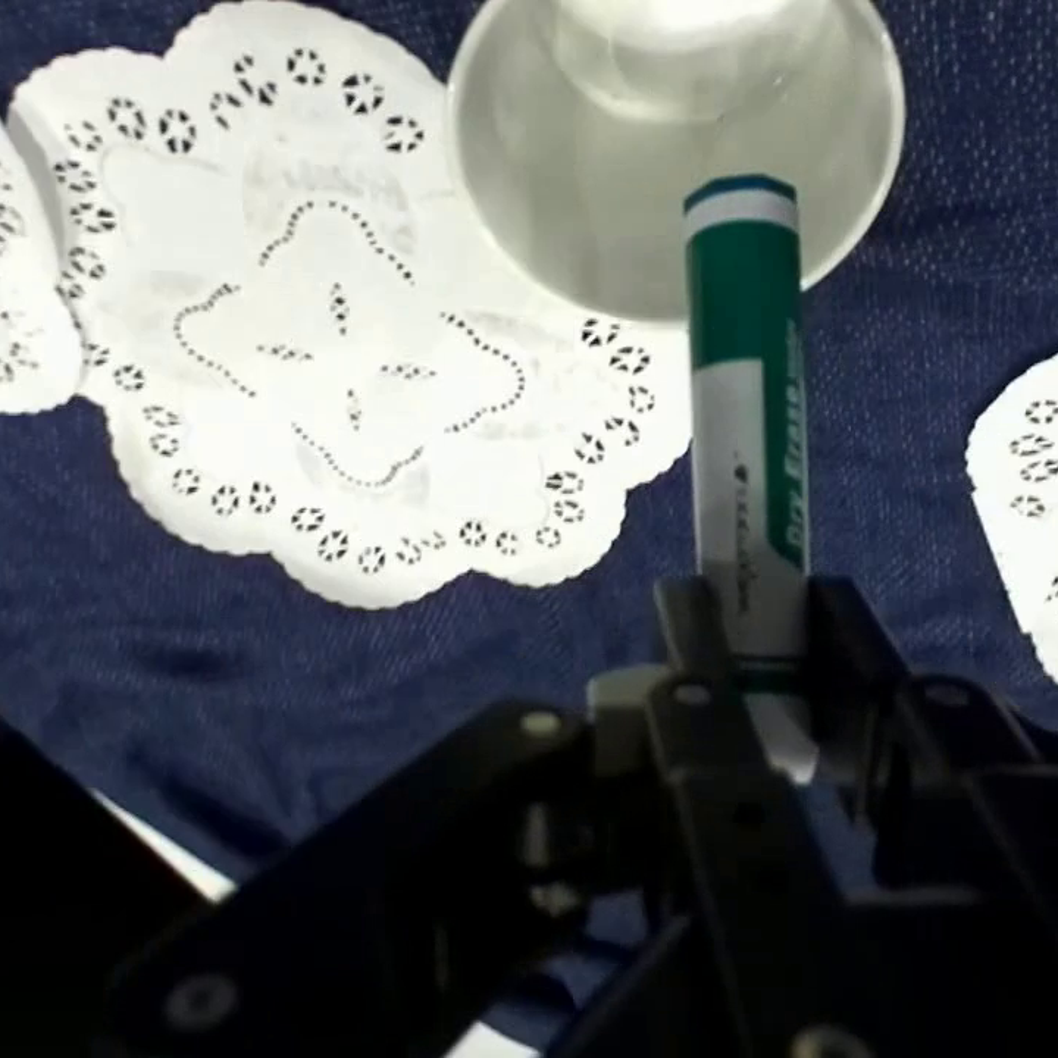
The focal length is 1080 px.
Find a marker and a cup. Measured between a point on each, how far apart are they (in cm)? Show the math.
Marker: pixel (742, 210), depth ≈ 17.4 cm
Cup: pixel (625, 100), depth ≈ 29.1 cm
Offset across the image ≈ 6.6 cm
Depth offset = 29.1 - 17.4 = 11.7 cm
Distance = √(offset across the image² + depth offset²) = √(6.6² + 11.7²) = 13.4 cm
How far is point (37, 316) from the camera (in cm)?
38.4
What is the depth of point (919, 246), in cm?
33.1
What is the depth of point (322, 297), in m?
0.36
